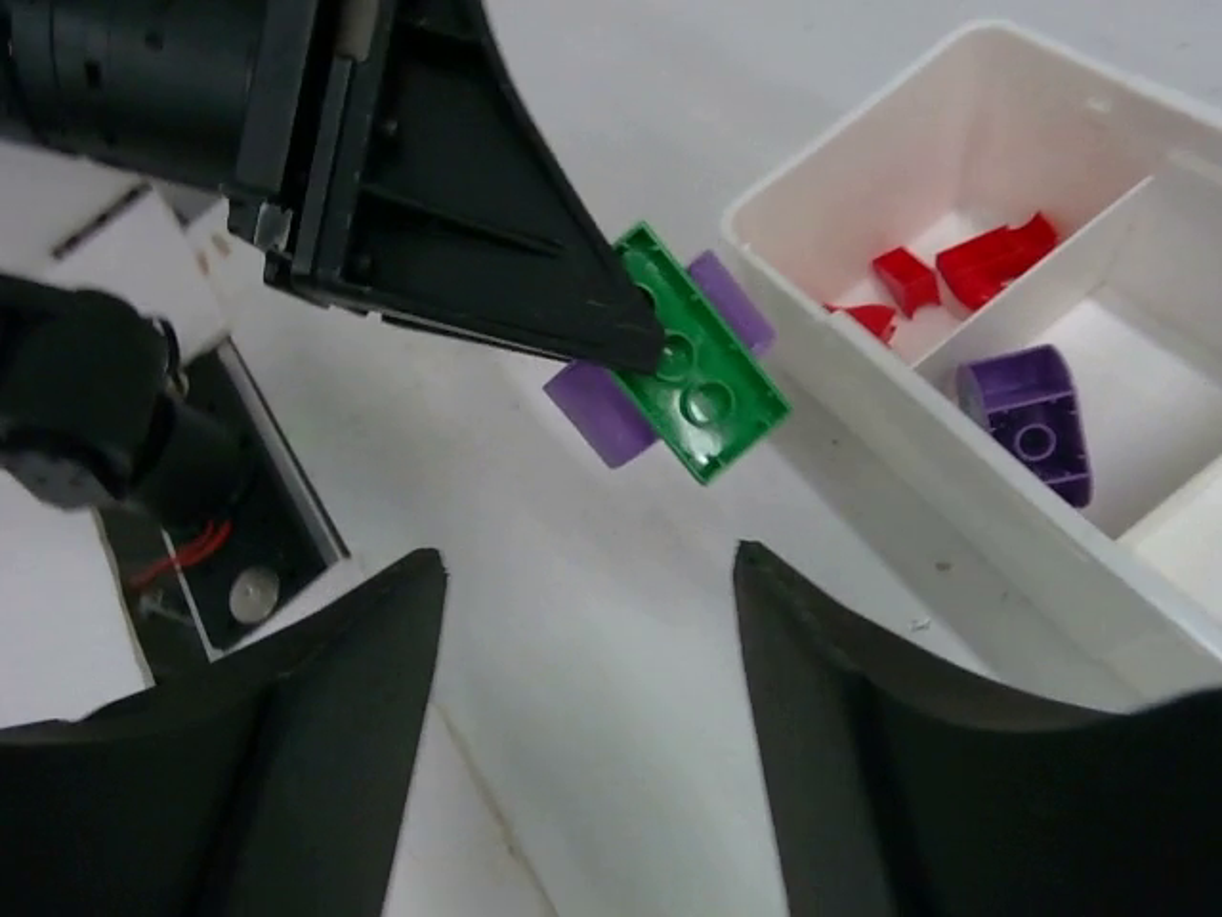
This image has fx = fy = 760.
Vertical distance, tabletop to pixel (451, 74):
21.7cm
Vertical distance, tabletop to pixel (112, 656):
0.0cm
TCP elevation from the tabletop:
18.2cm
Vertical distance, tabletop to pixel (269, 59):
23.9cm
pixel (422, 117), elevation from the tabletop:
21.5cm
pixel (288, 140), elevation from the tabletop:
23.0cm
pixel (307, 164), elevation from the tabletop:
22.3cm
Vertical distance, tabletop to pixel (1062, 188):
4.1cm
